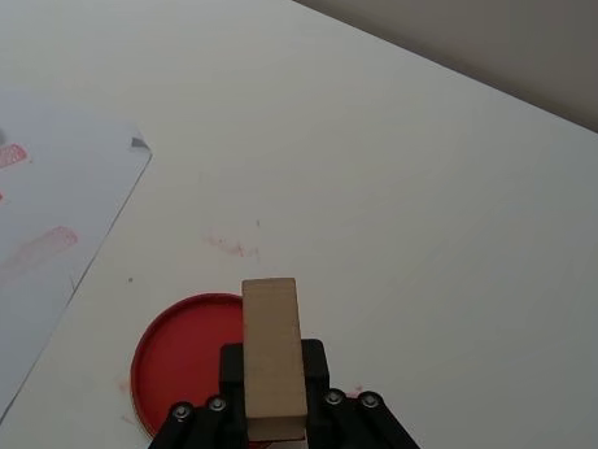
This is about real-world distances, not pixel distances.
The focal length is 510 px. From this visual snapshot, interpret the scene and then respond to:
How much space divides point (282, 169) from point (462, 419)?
141 millimetres

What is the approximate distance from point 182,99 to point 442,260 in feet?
0.521

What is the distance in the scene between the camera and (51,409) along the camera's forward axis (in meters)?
0.187

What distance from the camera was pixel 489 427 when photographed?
214 millimetres

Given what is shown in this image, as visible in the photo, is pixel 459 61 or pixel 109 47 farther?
pixel 459 61

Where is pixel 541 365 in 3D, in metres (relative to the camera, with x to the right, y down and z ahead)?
(0.108, 0.063, 0.234)

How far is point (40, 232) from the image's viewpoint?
21.9 cm

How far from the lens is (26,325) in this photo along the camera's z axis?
199 millimetres

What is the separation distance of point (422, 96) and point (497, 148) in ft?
0.174

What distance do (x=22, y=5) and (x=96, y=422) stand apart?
241mm

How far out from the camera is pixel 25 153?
0.236 m

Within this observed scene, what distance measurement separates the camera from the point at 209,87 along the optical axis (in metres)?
0.278

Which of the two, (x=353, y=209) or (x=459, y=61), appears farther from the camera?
(x=459, y=61)

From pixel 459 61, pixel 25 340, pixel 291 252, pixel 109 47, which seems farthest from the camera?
pixel 459 61

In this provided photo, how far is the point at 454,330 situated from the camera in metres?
0.236

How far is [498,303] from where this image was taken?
0.815 feet

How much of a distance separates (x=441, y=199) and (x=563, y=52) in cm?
13.6

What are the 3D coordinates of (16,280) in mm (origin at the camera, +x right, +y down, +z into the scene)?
(-120, 24, 207)

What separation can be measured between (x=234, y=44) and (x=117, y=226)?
136 millimetres

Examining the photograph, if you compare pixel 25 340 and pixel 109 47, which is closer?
pixel 25 340

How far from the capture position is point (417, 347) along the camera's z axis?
0.748 ft

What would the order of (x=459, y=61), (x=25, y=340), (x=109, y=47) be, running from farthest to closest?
(x=459, y=61) → (x=109, y=47) → (x=25, y=340)

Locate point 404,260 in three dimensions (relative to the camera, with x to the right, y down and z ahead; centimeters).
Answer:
(5.0, 1.7, 25.1)
